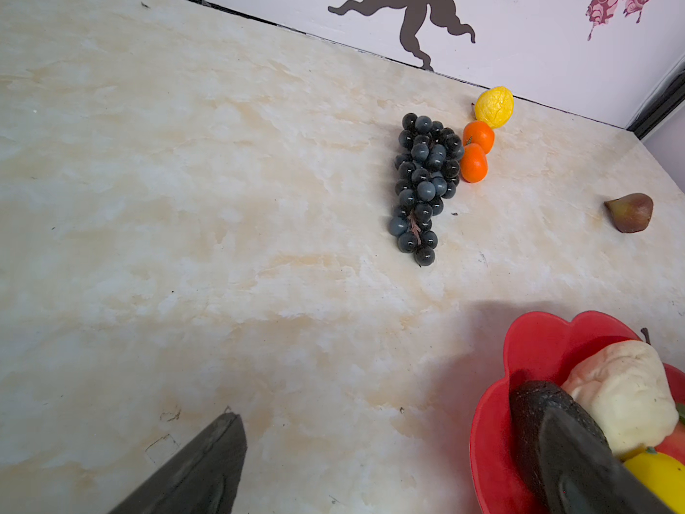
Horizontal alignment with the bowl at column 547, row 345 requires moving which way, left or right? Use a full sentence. To line up with the bowl at column 547, row 345, the gripper must shift right.
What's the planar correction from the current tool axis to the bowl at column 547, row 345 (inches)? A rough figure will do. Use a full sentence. In the gripper's own frame, pointing the fingers straight at the bowl at column 547, row 345 calls for a shift of 5 inches to the right and 4 inches down.
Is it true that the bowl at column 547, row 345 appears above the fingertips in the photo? Yes.
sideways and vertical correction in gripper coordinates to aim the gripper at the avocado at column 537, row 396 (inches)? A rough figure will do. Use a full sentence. In the gripper's frame, pointing the fingers straight at the avocado at column 537, row 396 calls for a shift of 4 inches to the right and 4 inches down.
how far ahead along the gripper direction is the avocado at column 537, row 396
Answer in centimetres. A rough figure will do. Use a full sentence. The gripper's remaining advance to be level with the avocado at column 537, row 396 is 9 centimetres.
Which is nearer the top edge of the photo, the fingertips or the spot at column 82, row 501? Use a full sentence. The fingertips are closer to the top edge than the spot at column 82, row 501.
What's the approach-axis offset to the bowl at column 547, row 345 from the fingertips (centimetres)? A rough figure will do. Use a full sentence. Depth-wise, along the approach, the bowl at column 547, row 345 lies in front of the fingers by 14 centimetres.
